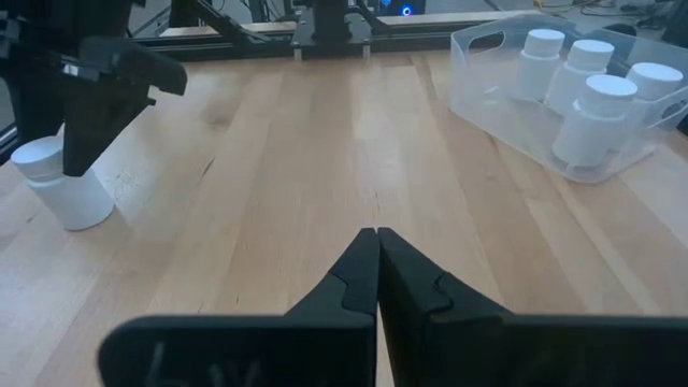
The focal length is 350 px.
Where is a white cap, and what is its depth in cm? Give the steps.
Location: (545, 39)
Edges: (527, 39), (561, 46)
Apparent span = sqrt((561 - 527)^2 + (46 - 39)^2) = 35 px
True span ≈ 3.5 cm
Depth = focal length * true span / apparent span = 350 * 3.5 / 35 = 35.0 cm
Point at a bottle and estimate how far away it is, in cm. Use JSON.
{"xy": [75, 198], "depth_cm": 27.7}
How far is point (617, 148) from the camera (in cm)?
29.2
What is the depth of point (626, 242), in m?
0.257
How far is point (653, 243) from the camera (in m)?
0.255
